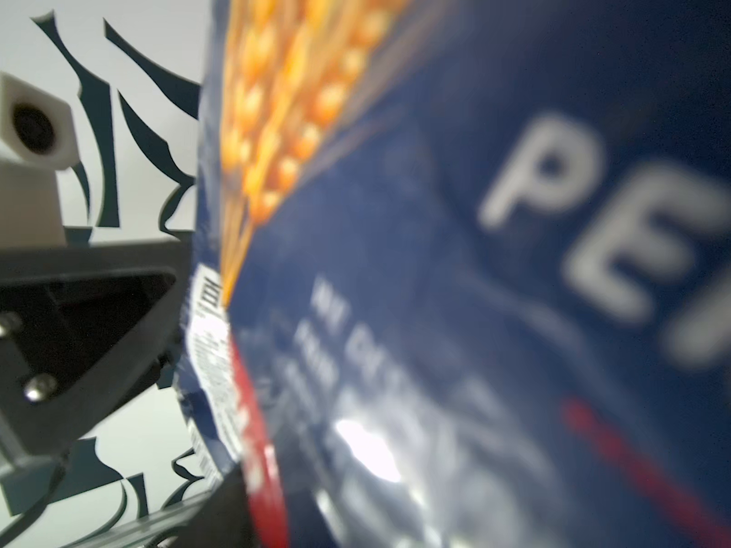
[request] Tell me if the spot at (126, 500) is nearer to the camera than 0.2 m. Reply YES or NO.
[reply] NO
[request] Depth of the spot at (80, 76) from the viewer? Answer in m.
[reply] About 0.348 m.
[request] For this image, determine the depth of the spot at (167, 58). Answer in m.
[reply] Estimated at 0.380 m.
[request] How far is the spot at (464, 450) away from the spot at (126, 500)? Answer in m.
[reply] That's roughly 0.768 m.
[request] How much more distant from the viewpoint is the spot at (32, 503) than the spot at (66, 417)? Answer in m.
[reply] Estimated 0.383 m.
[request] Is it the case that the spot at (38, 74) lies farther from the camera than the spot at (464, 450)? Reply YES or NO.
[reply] YES
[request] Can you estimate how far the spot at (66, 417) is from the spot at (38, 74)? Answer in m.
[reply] About 0.422 m, straight-line.
